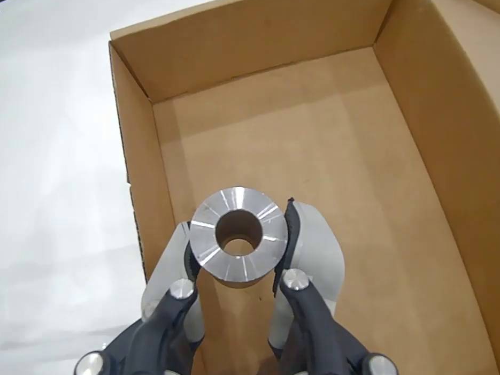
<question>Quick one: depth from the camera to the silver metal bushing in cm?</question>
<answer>11.2 cm.</answer>
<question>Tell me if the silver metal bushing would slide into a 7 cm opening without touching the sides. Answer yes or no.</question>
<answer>Yes.</answer>
